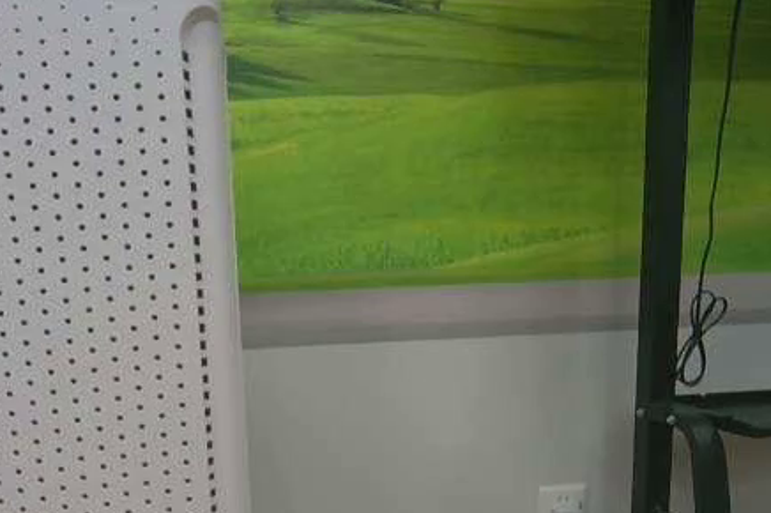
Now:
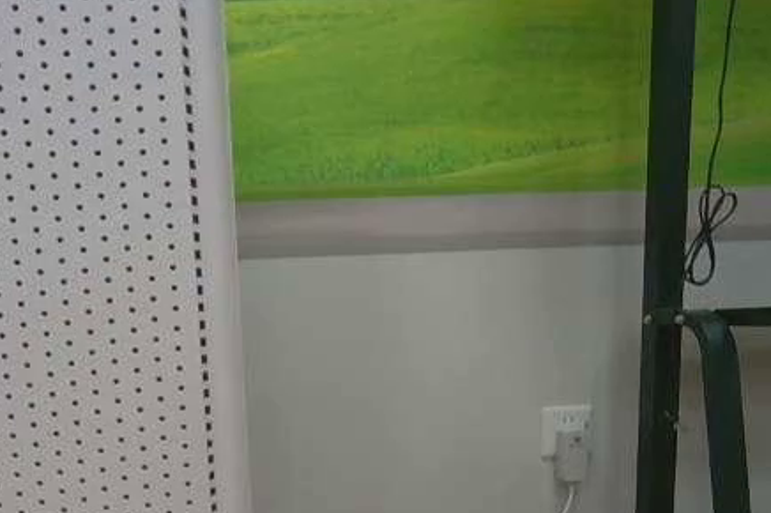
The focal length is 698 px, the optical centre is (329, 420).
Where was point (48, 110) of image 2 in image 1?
[64, 298]
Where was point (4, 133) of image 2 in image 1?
[22, 320]
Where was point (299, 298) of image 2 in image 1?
[301, 385]
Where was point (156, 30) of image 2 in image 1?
[168, 223]
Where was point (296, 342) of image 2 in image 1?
[298, 427]
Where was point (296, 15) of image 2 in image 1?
[298, 112]
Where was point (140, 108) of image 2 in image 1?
[152, 295]
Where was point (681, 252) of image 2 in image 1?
[673, 352]
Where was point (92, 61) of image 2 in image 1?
[107, 252]
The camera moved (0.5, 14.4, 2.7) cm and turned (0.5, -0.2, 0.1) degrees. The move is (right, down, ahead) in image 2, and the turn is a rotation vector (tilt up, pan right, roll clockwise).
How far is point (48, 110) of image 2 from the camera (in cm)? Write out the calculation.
Match in image 1: (64, 298)
Lens distortion: small
Without the rotation = (64, 298) rotated by (-0.5, 0.2, -0.1) degrees = (67, 305)
Shift in y = 305 - 110 = 195 px
Pixels from centre = 305 - 420 = -115 px
Depth = (focal length · move down - pixels from centre · move ahead) / shift = (698 · 14.4 - (-115) · 2.7) / 195 = (10051.2 - (-310.5)) / 195 = 10361.7 / 195 = 53.1 cm
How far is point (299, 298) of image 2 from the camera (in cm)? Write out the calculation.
Match in image 1: (301, 385)
Lens distortion: small
Without the rotation = (301, 385) rotated by (-0.5, 0.2, -0.1) degrees = (303, 391)
Shift in y = 391 - 298 = 93 px
Pixels from centre = 391 - 420 = -29 px
Depth = (focal length · move down - pixels from centre · move ahead) / shift = (698 · 14.4 - (-29) · 2.7) / 93 = (10051.2 - (-78.3)) / 93 = 10129.5 / 93 = 108.9 cm
